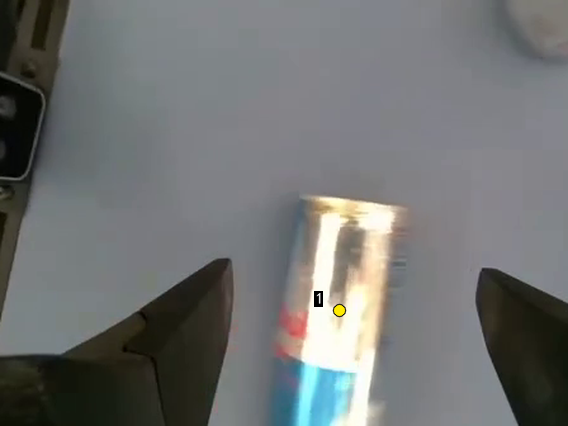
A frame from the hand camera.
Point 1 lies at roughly 16 centimeters from the camera.
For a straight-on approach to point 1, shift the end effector 1 centimeter to the left and 3 centimeters down.
